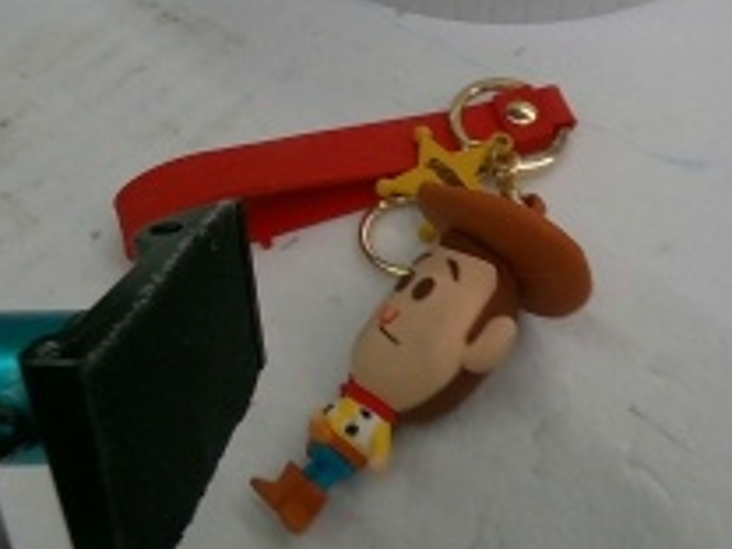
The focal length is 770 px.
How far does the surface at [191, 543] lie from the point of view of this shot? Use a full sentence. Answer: The z-distance from the camera to the surface at [191, 543] is 13.9cm.
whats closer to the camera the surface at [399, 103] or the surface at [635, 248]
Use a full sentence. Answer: Comparing how far the surface at [399, 103] and the surface at [635, 248] are from the camera, the nearer is the surface at [635, 248].
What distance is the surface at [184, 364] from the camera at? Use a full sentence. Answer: Looking through the camera, the surface at [184, 364] is about 8.9cm away.
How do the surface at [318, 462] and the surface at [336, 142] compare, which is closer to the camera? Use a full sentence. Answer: In the depth comparison of the surface at [318, 462] and the surface at [336, 142], the closer one is the surface at [318, 462].
